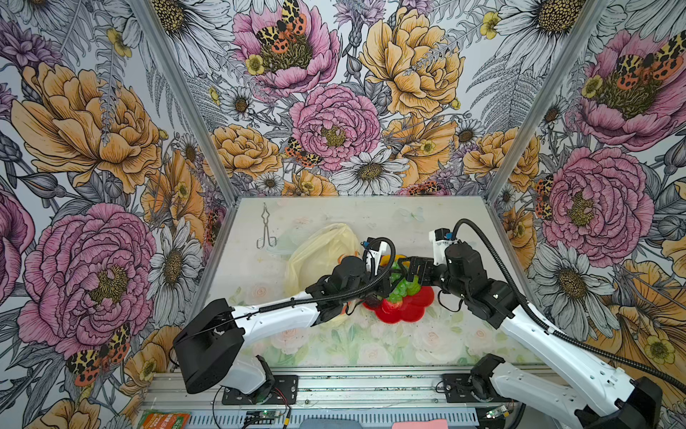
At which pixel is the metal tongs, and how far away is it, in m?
(265, 215), 1.179 m
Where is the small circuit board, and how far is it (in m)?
(262, 414), 0.719 m
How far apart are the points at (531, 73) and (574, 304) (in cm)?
73.5
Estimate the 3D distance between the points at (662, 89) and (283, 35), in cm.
93.5
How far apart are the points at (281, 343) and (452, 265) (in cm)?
57.9
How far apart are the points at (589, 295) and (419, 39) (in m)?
0.89
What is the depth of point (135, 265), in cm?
71.3
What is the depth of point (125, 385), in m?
0.68
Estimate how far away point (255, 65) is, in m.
0.85
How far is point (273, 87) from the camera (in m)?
0.90
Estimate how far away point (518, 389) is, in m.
0.58
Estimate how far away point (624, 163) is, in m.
0.67
